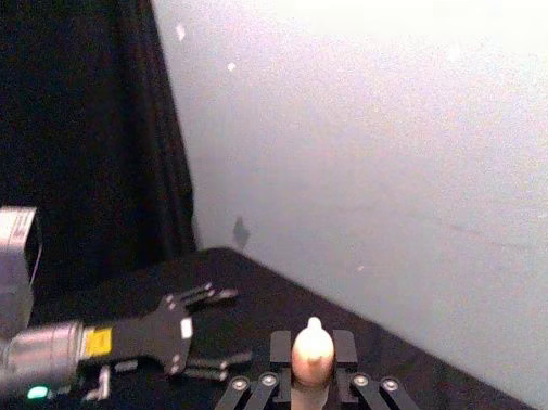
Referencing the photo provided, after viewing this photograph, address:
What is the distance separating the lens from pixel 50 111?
2.908ft

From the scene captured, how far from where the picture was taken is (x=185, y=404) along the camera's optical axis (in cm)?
49.2

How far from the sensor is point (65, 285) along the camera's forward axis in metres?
0.955

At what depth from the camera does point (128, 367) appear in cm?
38.2

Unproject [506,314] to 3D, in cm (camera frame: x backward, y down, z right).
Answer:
(-43.5, 11.5, 24.4)

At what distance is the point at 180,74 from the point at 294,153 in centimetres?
39.7

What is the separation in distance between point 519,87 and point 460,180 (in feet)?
0.357

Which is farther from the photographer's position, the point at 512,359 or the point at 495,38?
the point at 512,359

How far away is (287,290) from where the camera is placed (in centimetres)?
72.5

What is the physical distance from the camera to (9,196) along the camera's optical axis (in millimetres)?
873

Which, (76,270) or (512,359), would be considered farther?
(76,270)

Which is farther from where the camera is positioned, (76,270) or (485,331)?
(76,270)

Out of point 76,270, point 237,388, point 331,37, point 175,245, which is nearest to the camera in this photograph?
point 237,388

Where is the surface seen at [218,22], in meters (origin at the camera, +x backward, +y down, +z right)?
(-0.749, -0.319, -0.096)

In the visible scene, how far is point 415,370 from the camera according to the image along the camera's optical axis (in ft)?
1.634

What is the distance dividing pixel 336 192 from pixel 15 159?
2.171 ft

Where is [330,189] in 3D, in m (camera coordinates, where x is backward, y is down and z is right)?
(-0.618, -0.023, 0.082)

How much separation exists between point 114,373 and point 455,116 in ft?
1.338

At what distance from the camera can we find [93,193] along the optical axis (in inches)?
37.66

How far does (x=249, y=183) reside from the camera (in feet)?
2.641

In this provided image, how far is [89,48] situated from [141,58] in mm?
104

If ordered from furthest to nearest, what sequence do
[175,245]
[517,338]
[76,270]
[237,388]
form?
[175,245] → [76,270] → [517,338] → [237,388]

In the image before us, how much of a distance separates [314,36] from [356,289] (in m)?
0.360
